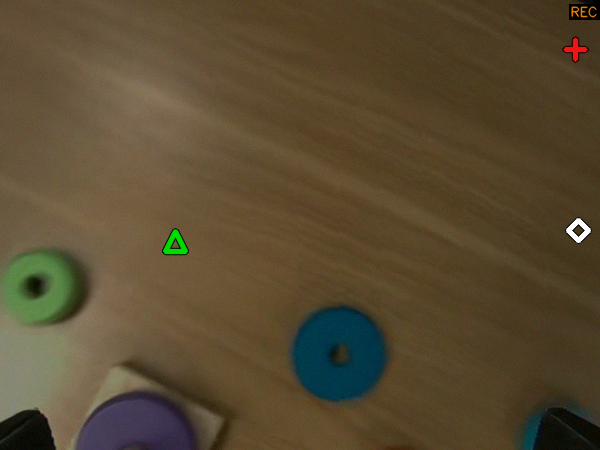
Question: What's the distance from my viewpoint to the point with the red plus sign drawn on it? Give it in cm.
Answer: 42.6 cm.

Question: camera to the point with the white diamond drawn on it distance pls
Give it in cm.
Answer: 39.9 cm.

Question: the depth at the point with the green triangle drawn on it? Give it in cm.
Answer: 36.6 cm.

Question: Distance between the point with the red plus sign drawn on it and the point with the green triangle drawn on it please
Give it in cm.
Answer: 36.2 cm.

